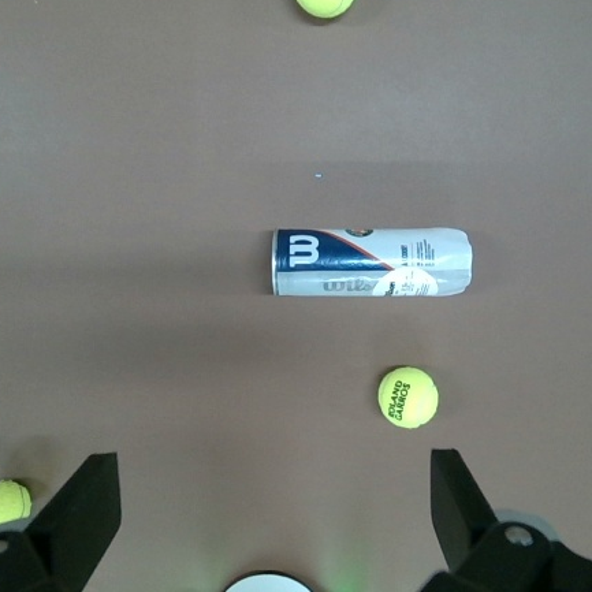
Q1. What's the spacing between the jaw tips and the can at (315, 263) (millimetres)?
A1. 392 mm

